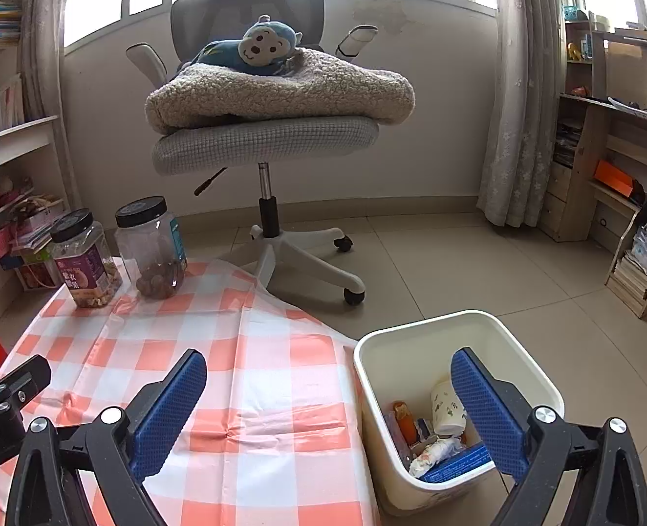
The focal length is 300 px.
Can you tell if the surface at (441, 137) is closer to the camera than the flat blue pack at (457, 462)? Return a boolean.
false
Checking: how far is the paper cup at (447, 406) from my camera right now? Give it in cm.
41.0 centimeters
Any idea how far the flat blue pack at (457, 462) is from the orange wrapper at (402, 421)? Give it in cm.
12.0 centimeters
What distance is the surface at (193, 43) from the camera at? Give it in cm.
69.4 centimeters
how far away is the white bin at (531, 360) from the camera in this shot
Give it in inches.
12.1 inches
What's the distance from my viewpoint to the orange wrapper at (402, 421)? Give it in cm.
43.3 centimeters
